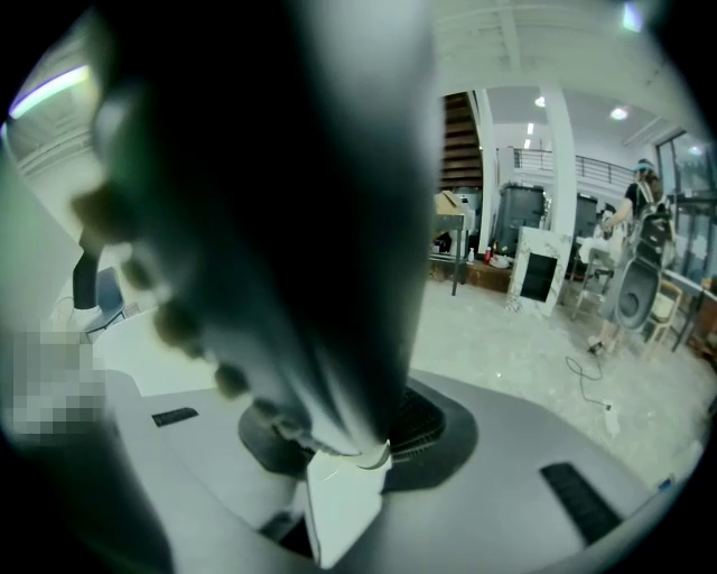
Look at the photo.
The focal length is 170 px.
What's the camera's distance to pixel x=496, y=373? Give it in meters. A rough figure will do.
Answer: Roughly 0.77m.
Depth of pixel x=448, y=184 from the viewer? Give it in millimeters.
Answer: Roughly 3245mm.
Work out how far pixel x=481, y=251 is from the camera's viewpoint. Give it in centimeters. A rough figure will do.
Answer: Roughly 192cm.
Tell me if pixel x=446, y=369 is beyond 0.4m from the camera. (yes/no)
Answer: Yes.
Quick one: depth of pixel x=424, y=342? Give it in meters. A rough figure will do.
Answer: Roughly 1.12m.
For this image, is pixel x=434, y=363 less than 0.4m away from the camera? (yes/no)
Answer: No.
